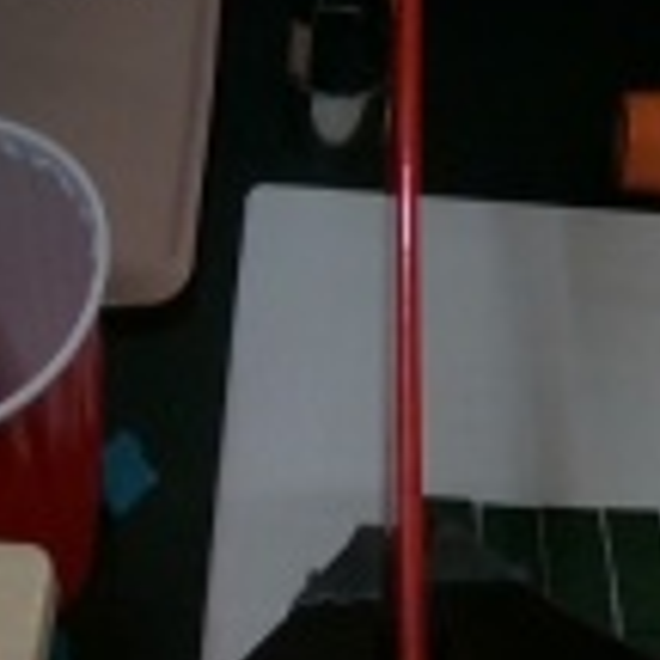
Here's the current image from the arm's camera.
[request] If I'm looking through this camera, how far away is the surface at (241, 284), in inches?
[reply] 16.2 in
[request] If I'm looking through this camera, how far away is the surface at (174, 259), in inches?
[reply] 16.1 in
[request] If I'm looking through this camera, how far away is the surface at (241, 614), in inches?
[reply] 12.8 in
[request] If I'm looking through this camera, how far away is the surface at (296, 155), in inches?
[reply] 18.2 in
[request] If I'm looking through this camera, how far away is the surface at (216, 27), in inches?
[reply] 19.9 in
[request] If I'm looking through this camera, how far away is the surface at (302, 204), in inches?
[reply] 17.4 in
